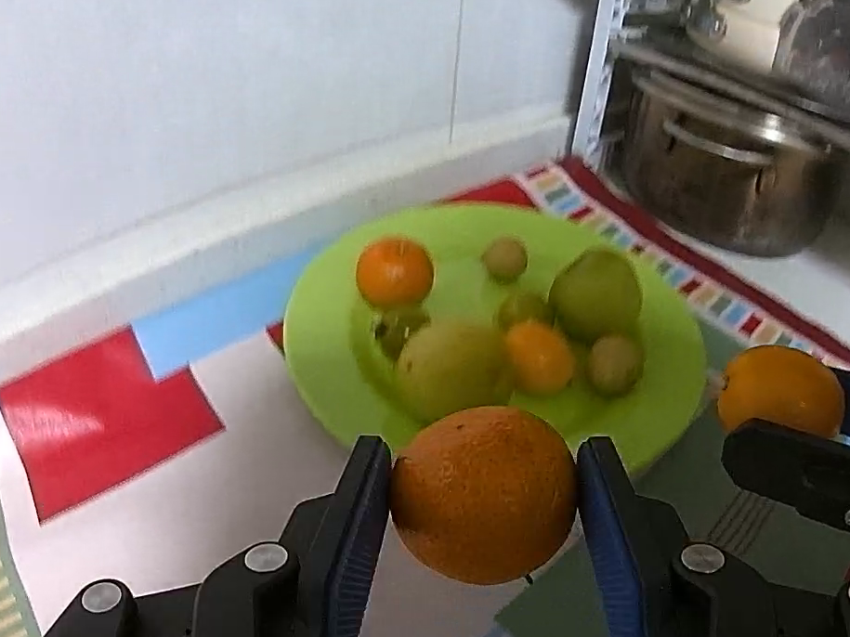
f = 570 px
Q1. I'm wondering how far the oval orange fruit seen at x=487, y=481 is from the small orange citrus seen at x=538, y=351. (Unit: inches)
A1. ~6 in

Q2. check: width of the oval orange fruit seen at x=487, y=481 < 0.7 in? Answer yes or no.
A2. no

Q3. Which one is deeper in the image, the large green fruit seen at x=595, y=297 or the oval orange fruit seen at x=487, y=481?
A3. the large green fruit

